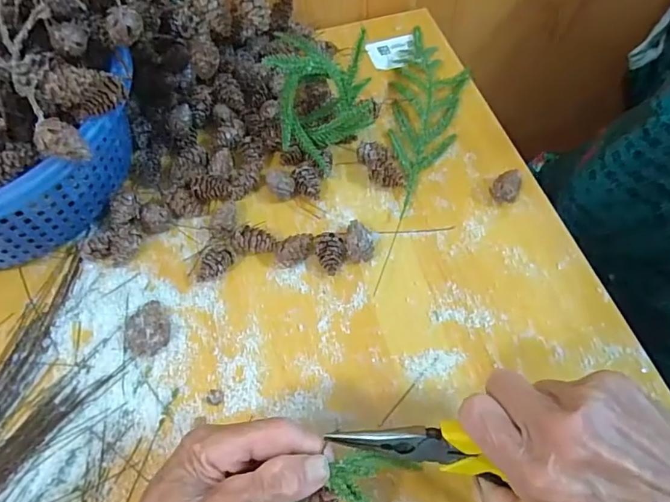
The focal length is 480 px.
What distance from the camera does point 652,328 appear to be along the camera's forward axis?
22.40 inches

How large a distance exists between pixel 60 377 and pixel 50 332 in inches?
1.58

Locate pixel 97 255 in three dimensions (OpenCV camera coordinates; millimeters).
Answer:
(-200, 4, 402)

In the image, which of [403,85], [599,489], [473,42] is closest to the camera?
[599,489]

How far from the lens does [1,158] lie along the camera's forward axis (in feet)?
1.089

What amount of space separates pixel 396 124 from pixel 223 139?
0.168 meters

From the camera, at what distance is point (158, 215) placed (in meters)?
0.410

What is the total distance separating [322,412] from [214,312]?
0.118 metres

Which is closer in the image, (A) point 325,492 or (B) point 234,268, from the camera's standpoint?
(A) point 325,492

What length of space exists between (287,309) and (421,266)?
0.114 metres

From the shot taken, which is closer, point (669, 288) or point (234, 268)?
point (234, 268)

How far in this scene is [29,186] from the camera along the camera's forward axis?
33.4 cm

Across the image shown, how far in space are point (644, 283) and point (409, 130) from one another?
12.80 inches

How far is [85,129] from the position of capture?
0.345 metres

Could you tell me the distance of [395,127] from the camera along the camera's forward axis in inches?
18.61

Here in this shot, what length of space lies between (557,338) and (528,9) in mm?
498

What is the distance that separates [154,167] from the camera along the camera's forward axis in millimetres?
445

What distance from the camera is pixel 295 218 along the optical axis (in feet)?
1.387

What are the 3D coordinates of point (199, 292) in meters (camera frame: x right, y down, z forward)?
(-0.110, 0.034, 0.389)

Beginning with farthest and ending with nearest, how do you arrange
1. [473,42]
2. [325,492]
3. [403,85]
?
1. [473,42]
2. [403,85]
3. [325,492]

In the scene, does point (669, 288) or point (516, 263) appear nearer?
point (516, 263)

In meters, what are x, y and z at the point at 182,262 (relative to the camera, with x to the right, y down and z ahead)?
(-0.129, 0.009, 0.406)

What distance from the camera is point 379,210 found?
1.394 feet
